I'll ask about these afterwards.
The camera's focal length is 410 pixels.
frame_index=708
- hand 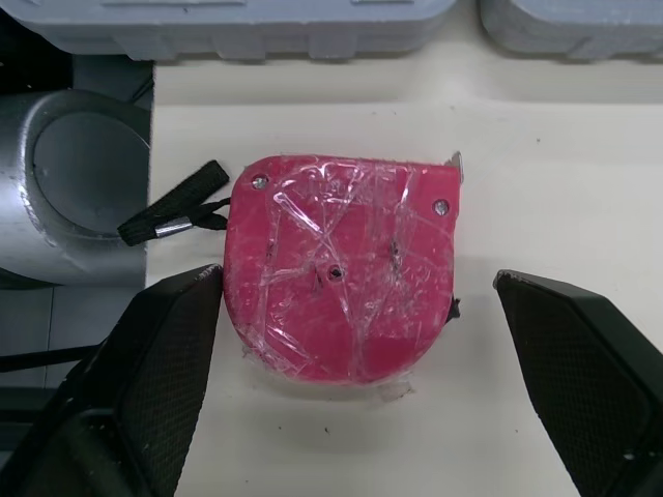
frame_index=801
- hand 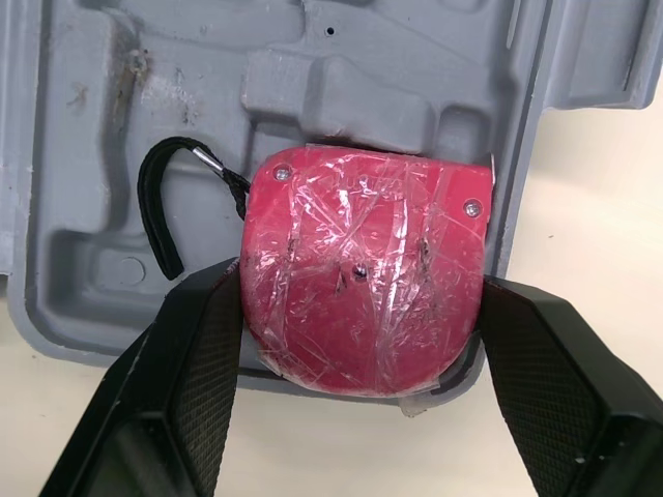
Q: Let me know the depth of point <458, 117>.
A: ~108 mm
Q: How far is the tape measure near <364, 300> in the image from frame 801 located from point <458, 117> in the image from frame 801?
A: ~57 mm
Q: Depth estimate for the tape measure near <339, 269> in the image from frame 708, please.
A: ~93 mm
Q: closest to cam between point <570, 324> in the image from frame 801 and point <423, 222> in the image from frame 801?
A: Point <570, 324> in the image from frame 801
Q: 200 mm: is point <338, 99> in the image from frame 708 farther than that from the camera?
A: No
